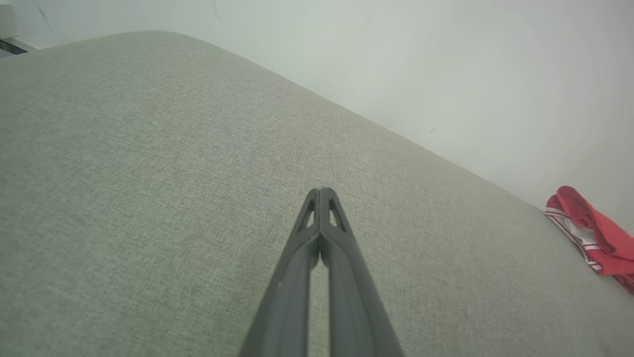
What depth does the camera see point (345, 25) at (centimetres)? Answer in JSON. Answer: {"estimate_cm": 51.6}
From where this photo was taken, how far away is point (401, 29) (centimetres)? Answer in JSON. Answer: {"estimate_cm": 50.7}
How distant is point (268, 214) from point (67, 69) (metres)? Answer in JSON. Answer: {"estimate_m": 0.257}
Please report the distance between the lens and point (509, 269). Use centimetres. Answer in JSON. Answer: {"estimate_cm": 27.4}
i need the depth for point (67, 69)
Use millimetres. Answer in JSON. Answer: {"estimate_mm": 225}
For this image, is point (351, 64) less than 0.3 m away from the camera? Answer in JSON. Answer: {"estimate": false}
